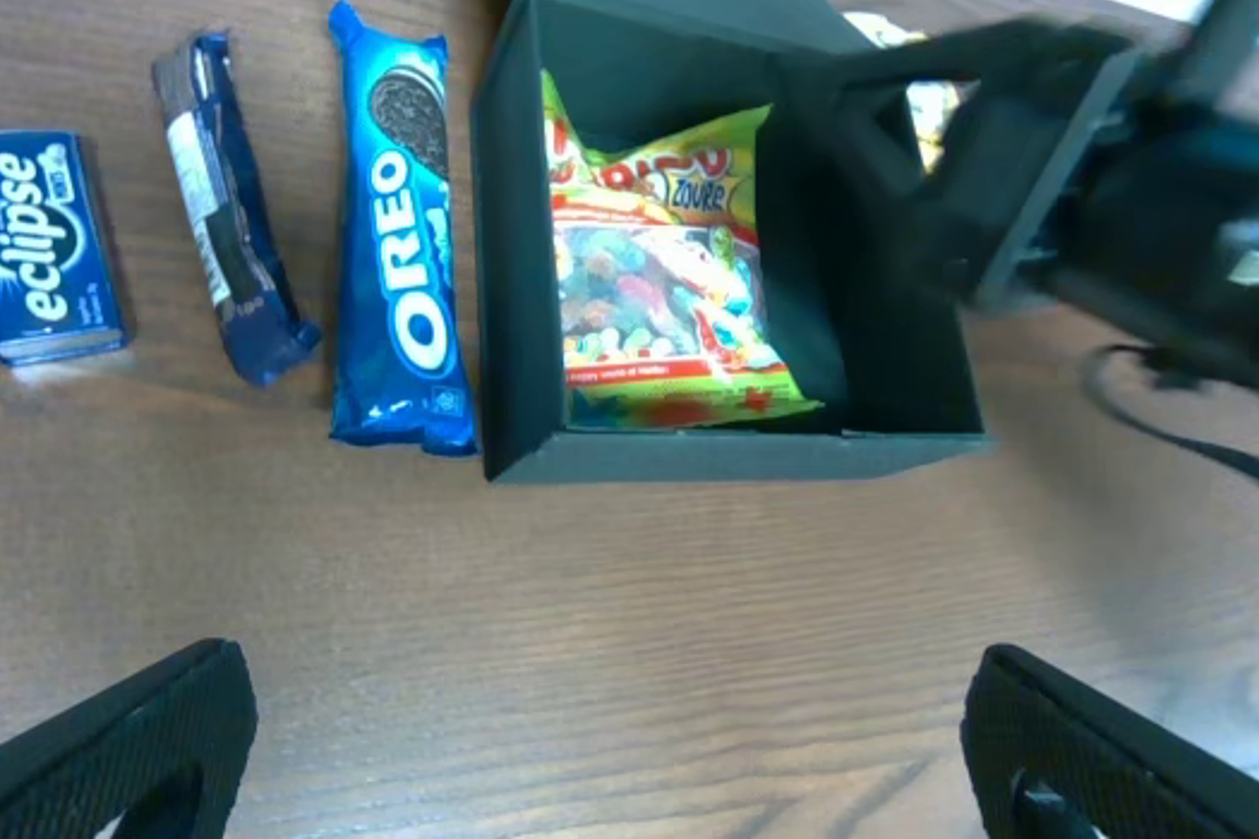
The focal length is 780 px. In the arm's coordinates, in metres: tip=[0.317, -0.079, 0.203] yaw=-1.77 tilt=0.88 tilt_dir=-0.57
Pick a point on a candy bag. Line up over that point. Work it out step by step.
Candy bag: pixel (675, 367)
Going straight down, the gripper lands at: (359, 687)
Gap right in the image ≈ 0.115 m
Gap up in the image ≈ 0.133 m
Image right, in the arm's axes = (cos(yaw), sin(yaw)) = (cos(-1.77), sin(-1.77)) = (-0.198, -0.980)
Image up, in the arm's axes = (-sin(yaw), cos(yaw)) = (0.980, -0.198)
Move = gap right × image right + gap up × image up = 0.115 × (-0.198, -0.980) + 0.133 × (0.980, -0.198) = (0.108, -0.139) m
Goal = tip + move = (0.317, -0.079) + (0.108, -0.139) = (0.425, -0.218) m
Length of the move = √(0.108² + (-0.139)²) = 0.176 m
Lined up already (within 0.02 m)? 0.176 ≥ 0.02, so no
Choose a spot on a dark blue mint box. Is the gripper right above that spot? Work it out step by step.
Dark blue mint box: pixel (51, 312)
Going straight down, the gripper lands at: (359, 687)
Gap right in the image ≈ -0.115 m
Gap up in the image ≈ 0.116 m
Image right, in the arm's axes = (cos(yaw), sin(yaw)) = (cos(-1.77), sin(-1.77)) = (-0.198, -0.980)
Image up, in the arm's axes = (-sin(yaw), cos(yaw)) = (0.980, -0.198)
Move = gap right × image right + gap up × image up = -0.115 × (-0.198, -0.980) + 0.116 × (0.980, -0.198) = (0.136, 0.090) m
Goal = tip + move = (0.317, -0.079) + (0.136, 0.090) = (0.453, 0.011) m
Length of the move = √(0.136² + 0.090²) = 0.163 m
Lined up (within 0.02 m)? 0.163 ≥ 0.02, so no
